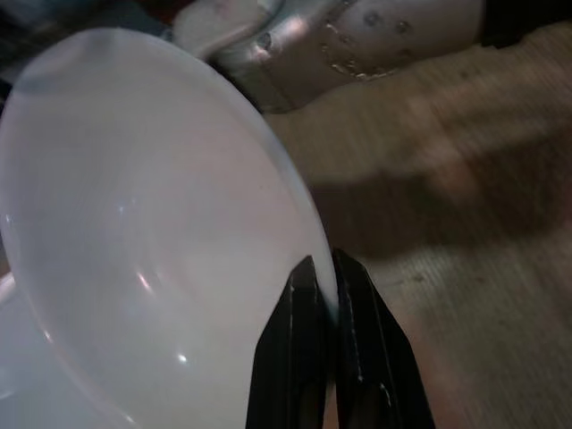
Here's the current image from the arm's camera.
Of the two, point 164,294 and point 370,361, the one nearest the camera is point 370,361.
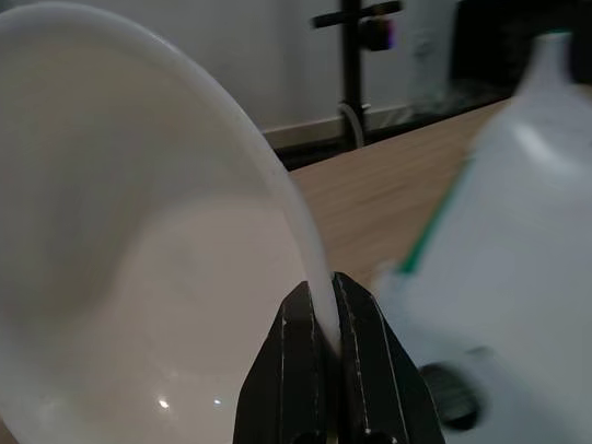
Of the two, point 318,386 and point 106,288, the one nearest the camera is point 318,386.
